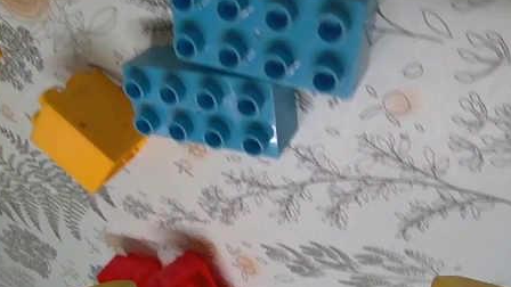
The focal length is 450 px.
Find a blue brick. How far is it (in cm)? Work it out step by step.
Position in the image: (186, 101)
Edge pixels: (123, 84), (297, 117)
Apparent size = √((297 - 123)² + (117 - 84)²) = 177 px
Real size ≈ 6.7 cm
Distance from the camera = focal length × real size / apparent size = 450 × 6.7 / 177 = 17.0 cm
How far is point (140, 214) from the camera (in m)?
0.26
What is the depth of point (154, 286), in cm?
23.4
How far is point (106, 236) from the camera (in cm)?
28.4
